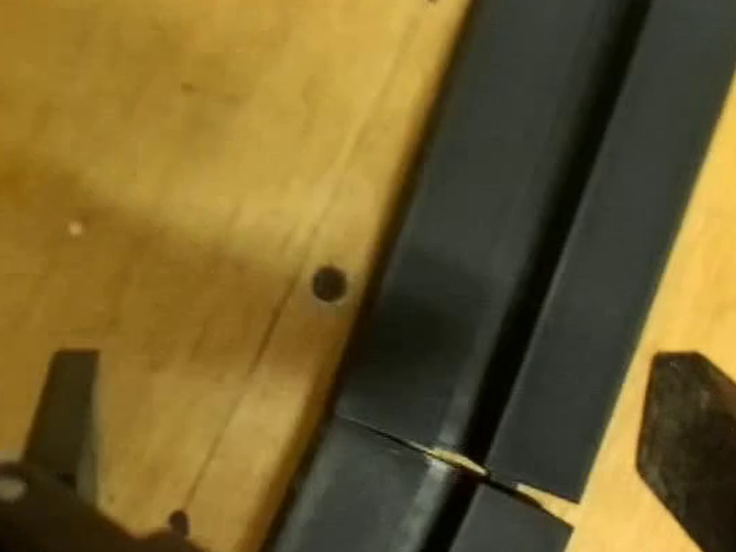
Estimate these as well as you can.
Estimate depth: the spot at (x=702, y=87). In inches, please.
Approximately 10.7 in.
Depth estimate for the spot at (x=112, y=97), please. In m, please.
Close to 0.239 m.
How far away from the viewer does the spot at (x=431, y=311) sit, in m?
The camera is 0.258 m from the spot at (x=431, y=311).
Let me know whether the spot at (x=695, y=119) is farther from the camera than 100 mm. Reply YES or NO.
YES
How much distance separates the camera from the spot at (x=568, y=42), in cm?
25.4 cm or so.
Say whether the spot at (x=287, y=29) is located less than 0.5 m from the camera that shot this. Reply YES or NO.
YES
